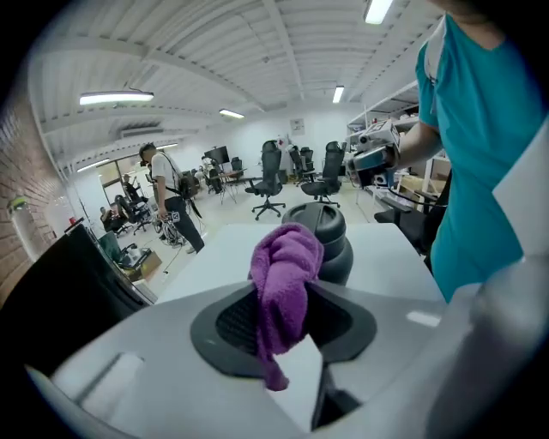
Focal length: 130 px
Is the distance from the camera to point column 286, row 130 greater than the distance to the kettle at pixel column 323, row 236? (Y/N)

Y

How far does point column 326, row 101 lie from the point of view of this shot?

3.43 m

How far from the camera would you say point column 192, row 224 is?

1.37 m

Are the camera and point column 179, row 112 separated by more than 1.8 m? (Y/N)

Y

In this picture, how far from the camera is point column 248, row 146?

4.64 m

Which is closest to the camera between point column 242, row 100 and point column 254, row 209?

Point column 254, row 209

How far from the kettle at pixel column 323, row 236 is point column 326, row 101?

5.42 m

